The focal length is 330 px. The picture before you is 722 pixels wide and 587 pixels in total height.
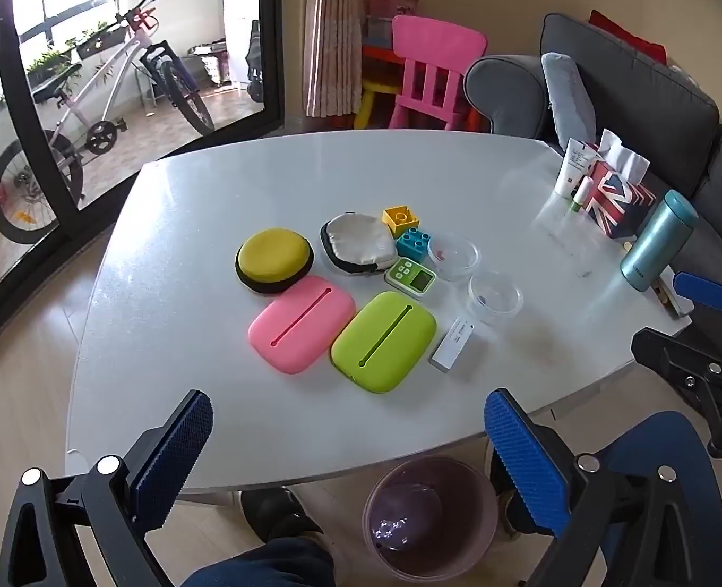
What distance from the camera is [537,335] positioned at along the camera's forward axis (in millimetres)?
312

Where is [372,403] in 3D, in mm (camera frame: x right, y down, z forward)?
(10, 91, 260)

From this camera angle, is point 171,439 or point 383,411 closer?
point 171,439

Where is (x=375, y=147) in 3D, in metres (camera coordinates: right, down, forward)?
(0.026, -0.252, 0.523)

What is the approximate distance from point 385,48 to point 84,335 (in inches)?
55.90

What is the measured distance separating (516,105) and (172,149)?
5.039 ft

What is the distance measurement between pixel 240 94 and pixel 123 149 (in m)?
0.89

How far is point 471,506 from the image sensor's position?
457 millimetres

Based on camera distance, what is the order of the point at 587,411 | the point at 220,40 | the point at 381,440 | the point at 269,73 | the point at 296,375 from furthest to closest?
the point at 220,40
the point at 269,73
the point at 587,411
the point at 296,375
the point at 381,440

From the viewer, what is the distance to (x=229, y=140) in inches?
52.71

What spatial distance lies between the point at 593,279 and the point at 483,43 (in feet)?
3.08

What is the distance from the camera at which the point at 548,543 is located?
49.7cm

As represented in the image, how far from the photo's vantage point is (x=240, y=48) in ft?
5.28

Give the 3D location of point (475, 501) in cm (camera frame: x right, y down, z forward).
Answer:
(19.7, 34.7, 44.6)

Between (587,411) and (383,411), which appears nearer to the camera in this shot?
(383,411)

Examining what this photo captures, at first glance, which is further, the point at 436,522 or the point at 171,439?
the point at 436,522

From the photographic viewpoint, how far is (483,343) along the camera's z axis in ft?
0.99

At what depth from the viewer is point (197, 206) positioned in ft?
1.32

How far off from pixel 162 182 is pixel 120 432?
15.70 inches

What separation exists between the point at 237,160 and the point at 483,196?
39.8 centimetres

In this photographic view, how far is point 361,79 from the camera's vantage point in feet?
4.17

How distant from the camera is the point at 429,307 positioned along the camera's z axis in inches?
12.76

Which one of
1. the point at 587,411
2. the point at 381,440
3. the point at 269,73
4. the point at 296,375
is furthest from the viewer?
the point at 269,73
